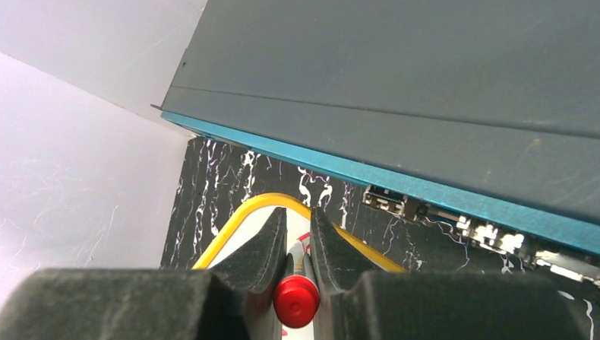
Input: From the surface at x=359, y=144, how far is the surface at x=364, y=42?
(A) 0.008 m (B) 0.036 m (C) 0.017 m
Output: B
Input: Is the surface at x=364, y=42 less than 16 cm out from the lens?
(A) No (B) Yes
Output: B
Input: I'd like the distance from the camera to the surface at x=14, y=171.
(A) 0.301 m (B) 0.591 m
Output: B
